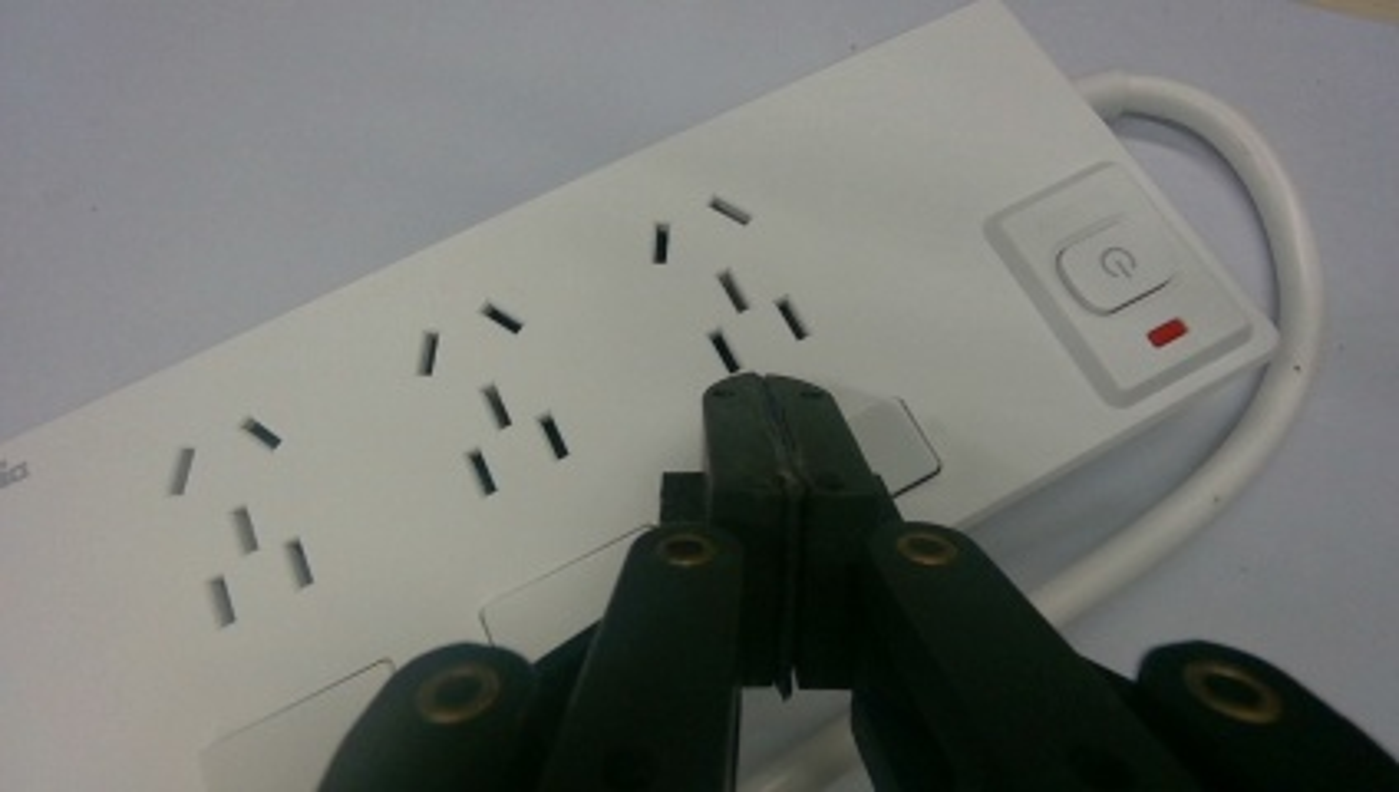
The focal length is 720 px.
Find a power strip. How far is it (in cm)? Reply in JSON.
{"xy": [357, 496], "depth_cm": 11.4}
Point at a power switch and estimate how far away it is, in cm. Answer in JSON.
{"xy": [1120, 262], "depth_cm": 11.8}
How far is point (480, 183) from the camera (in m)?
0.16
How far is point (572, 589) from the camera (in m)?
0.11
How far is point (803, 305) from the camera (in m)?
0.12
